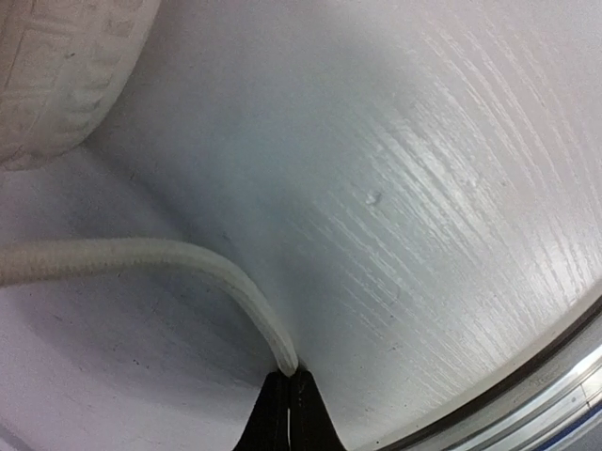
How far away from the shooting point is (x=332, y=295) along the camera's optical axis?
0.079 meters

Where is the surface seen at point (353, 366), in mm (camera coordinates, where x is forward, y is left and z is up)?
(90, -18, -45)

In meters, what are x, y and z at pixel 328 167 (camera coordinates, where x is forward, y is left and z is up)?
(0.067, -0.008, 0.011)

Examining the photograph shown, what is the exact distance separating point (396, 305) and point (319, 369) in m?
0.032

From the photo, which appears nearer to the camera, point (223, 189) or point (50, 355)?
point (223, 189)

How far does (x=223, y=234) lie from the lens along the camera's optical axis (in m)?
0.074

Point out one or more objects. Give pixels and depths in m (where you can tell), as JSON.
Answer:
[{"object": "low lace", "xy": [141, 254]}, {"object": "desk", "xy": [423, 188], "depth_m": 0.067}, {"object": "chunky sole", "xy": [47, 85], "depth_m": 0.037}]

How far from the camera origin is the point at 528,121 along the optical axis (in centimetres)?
5.9

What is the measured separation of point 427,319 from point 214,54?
85 millimetres

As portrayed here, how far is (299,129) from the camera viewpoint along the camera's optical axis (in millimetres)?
64

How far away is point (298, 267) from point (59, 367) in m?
0.121

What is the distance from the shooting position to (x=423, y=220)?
7.0 centimetres

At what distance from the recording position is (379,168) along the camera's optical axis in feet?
0.217

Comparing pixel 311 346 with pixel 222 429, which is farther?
pixel 222 429

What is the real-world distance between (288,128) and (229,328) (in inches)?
2.20

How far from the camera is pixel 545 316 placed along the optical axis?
8.1 cm

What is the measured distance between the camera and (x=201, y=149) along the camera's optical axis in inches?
2.60
